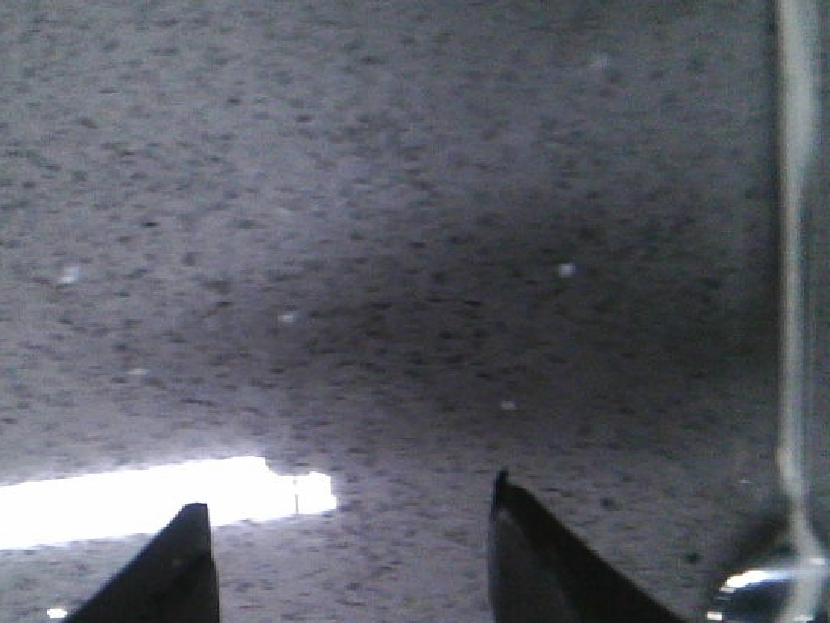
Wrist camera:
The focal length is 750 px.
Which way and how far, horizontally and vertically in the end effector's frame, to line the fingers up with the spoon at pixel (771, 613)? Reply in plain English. Aligning the claw with the spoon at pixel (771, 613) in the gripper's own frame takes 4.3 inches right and 2.5 inches down.
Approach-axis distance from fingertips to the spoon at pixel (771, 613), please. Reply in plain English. The spoon at pixel (771, 613) lies ahead of the gripper tips, along the gripper axis, by 2.5 inches.
